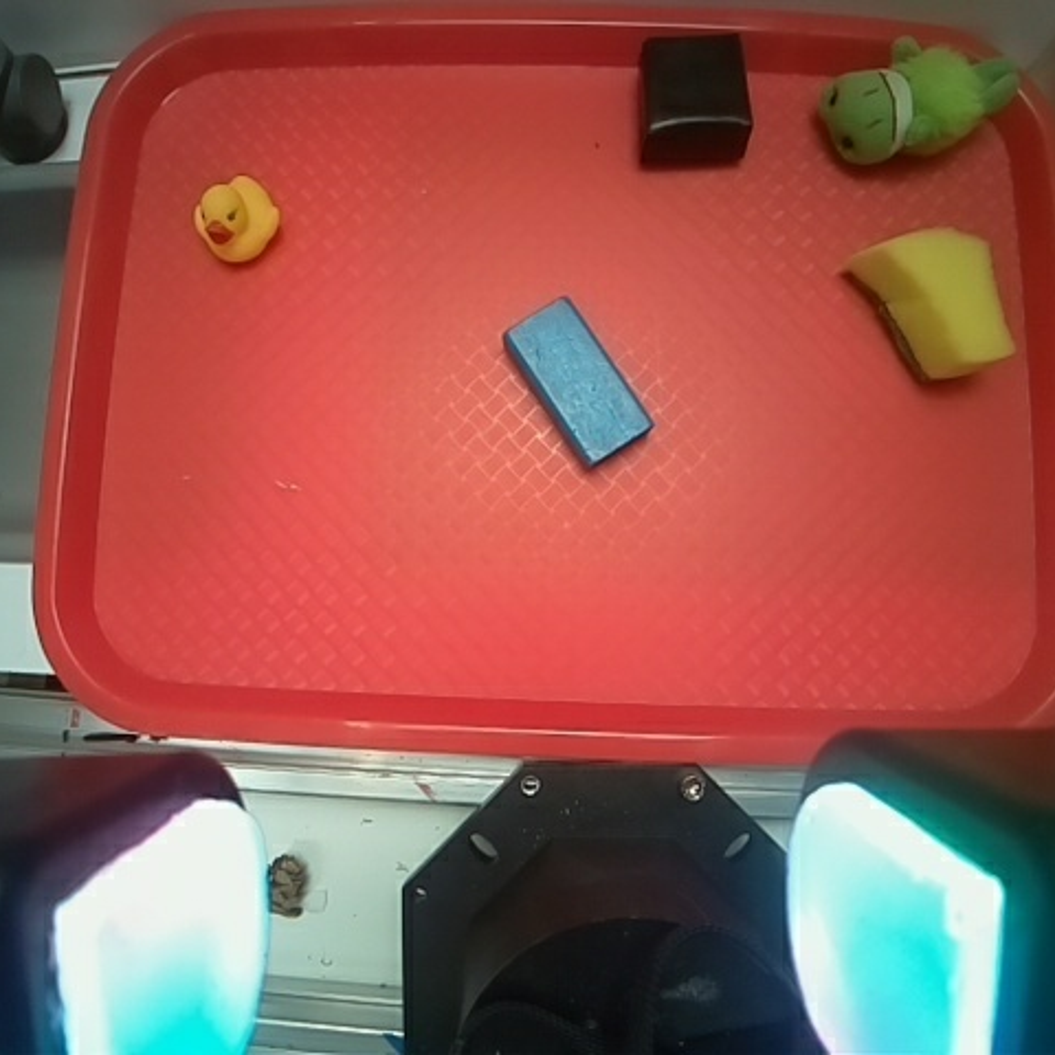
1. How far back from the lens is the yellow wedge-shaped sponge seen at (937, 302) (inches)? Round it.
10 in.
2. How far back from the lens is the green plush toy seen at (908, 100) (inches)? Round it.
10 in.
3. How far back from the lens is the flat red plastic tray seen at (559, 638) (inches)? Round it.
11 in.
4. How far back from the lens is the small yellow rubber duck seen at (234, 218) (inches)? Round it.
11 in.
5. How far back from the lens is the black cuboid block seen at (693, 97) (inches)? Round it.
11 in.
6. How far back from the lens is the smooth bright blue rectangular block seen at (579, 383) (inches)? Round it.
11 in.
